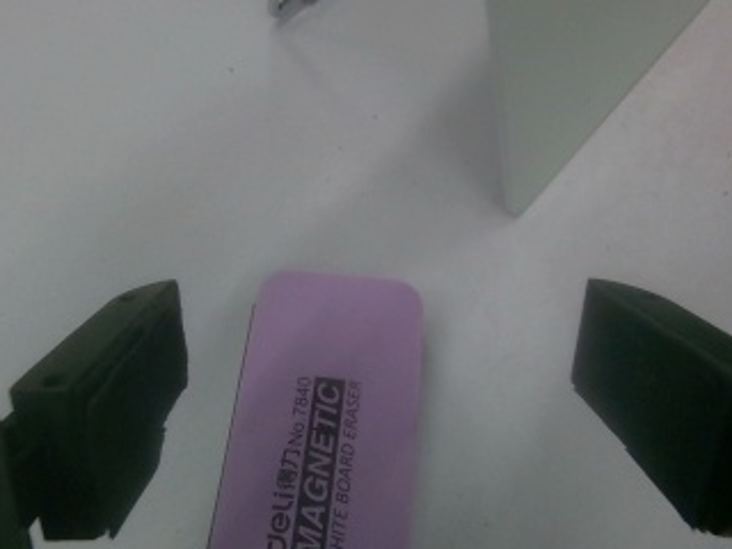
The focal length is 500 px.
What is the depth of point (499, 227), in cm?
18.9
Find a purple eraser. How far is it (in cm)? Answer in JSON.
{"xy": [319, 463], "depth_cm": 13.3}
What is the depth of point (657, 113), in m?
0.20
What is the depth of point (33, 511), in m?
0.07
